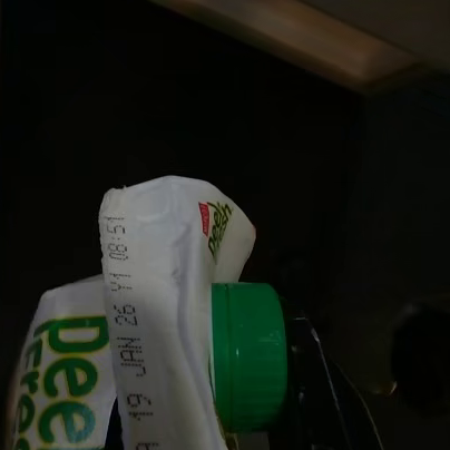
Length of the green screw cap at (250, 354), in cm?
approximately 2.5 cm
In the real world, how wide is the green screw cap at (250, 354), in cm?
approximately 1.2 cm
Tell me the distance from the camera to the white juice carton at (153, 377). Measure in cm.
approximately 6.8 cm
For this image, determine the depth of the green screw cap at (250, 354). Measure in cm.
approximately 7.3 cm
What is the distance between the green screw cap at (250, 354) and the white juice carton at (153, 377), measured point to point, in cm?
approximately 1.6 cm
